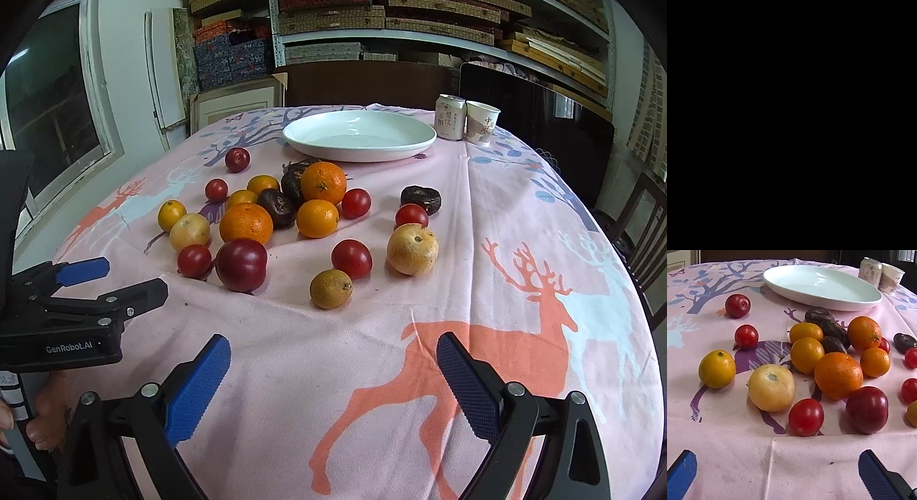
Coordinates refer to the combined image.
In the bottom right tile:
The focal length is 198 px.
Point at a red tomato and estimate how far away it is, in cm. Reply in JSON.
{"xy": [806, 416], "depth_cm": 15.0}
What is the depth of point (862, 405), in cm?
14.7
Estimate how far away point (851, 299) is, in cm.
36.3
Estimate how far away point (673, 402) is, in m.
0.177
